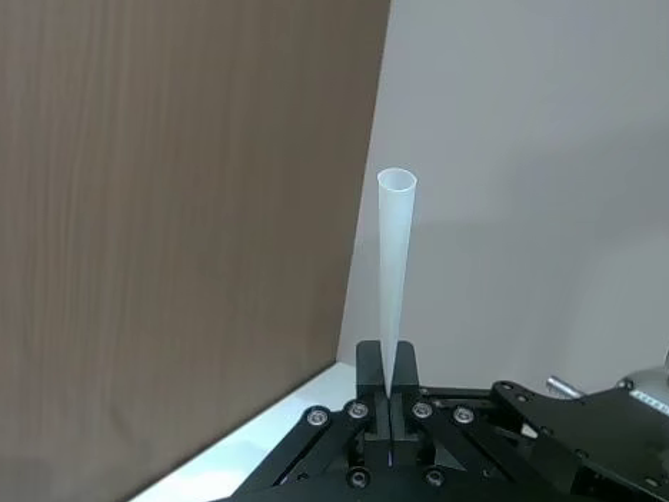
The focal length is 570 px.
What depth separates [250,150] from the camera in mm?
566

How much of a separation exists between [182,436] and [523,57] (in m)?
0.58

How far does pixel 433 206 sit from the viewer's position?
76.8 centimetres

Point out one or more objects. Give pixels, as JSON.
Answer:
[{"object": "straw", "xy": [393, 276]}]

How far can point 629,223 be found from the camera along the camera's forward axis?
2.160 feet

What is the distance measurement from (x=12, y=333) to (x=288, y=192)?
328mm

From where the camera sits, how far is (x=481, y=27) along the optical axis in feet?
2.26

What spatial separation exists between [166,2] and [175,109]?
0.269 feet

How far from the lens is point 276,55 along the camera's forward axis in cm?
56.7

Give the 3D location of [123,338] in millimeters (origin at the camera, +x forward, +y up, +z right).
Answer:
(476, -72, -174)

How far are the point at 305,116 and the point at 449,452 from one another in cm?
55.2

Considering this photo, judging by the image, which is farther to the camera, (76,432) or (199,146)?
(199,146)

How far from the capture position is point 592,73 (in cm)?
64.2

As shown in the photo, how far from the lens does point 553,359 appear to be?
73.6cm

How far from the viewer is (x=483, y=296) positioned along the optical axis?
0.76 meters

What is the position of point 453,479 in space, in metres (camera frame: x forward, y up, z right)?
(0.106, -0.043, 0.023)

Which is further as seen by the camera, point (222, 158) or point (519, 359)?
point (519, 359)

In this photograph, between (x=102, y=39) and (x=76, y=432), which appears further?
(x=76, y=432)
